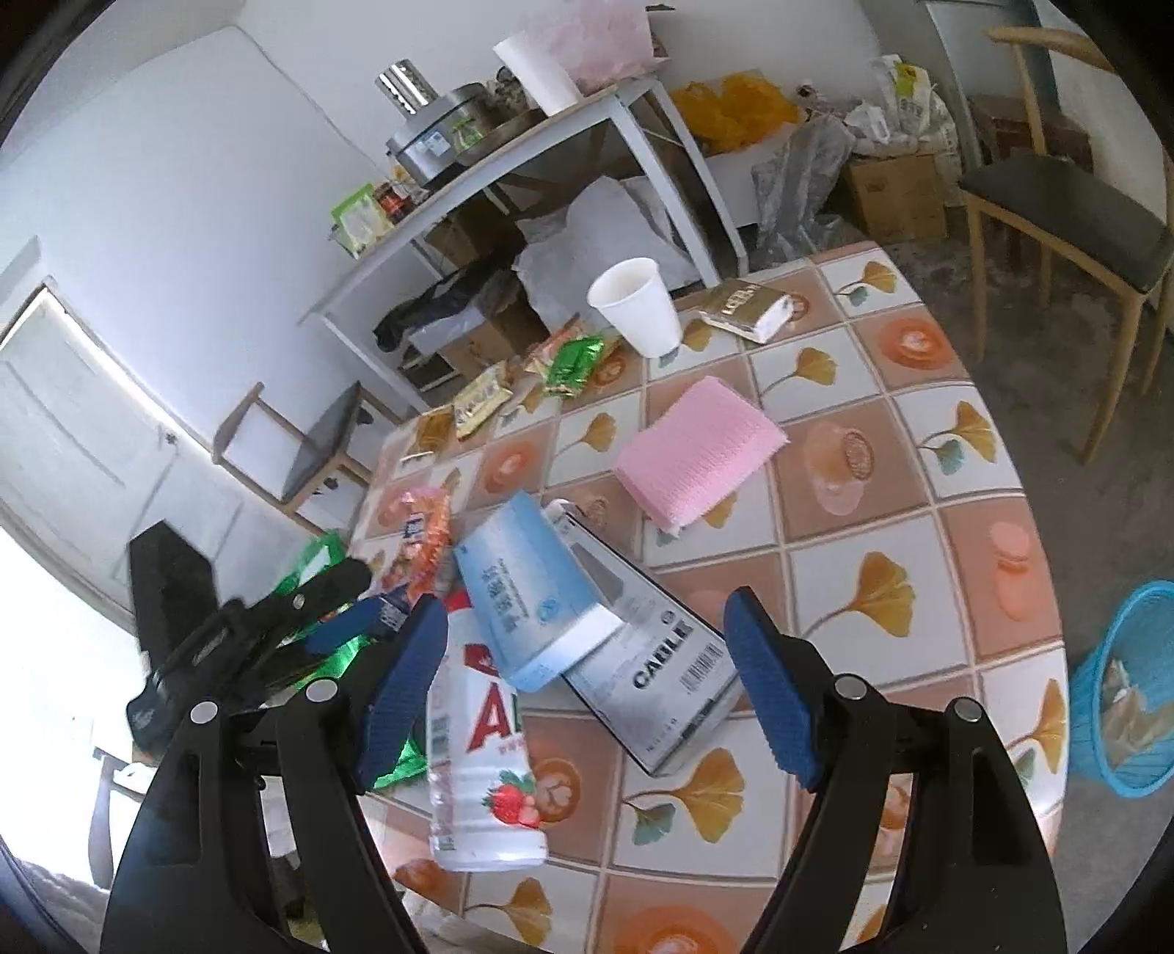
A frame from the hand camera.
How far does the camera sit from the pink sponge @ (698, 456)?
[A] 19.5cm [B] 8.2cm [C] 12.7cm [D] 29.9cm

D

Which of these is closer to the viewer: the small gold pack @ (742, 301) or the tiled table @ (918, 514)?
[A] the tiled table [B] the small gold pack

A

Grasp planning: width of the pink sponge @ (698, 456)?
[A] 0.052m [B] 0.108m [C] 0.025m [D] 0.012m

B

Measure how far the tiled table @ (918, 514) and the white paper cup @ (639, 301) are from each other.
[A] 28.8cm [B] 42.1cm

A

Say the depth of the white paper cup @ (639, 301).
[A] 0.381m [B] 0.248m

A

